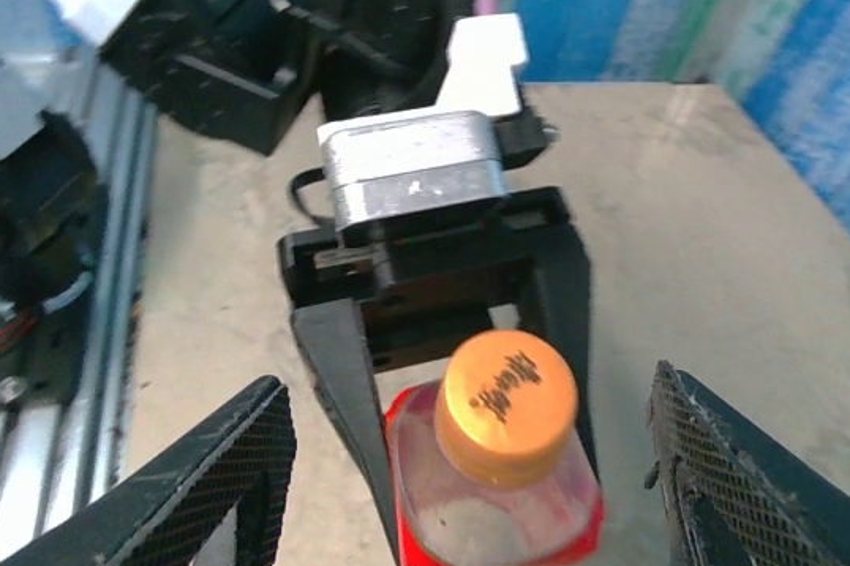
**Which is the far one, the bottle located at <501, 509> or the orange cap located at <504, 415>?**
bottle

